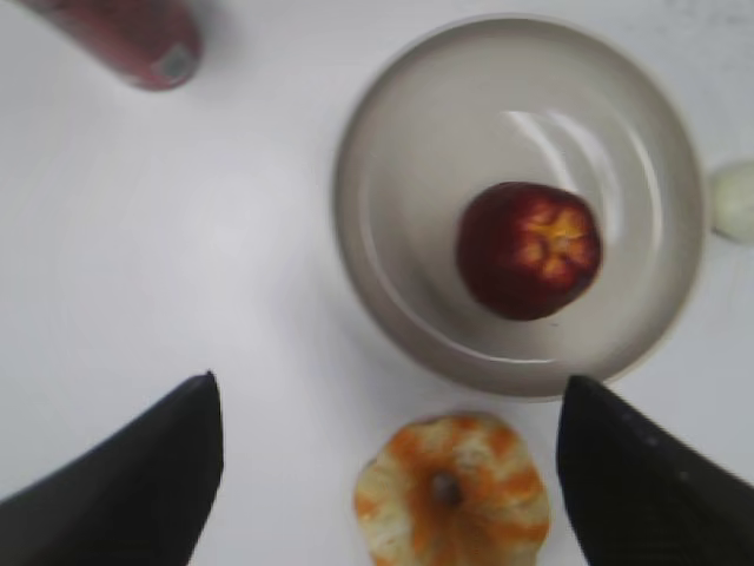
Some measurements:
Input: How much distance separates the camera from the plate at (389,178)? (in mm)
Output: about 349 mm
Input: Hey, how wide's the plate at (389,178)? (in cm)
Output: about 22.9 cm
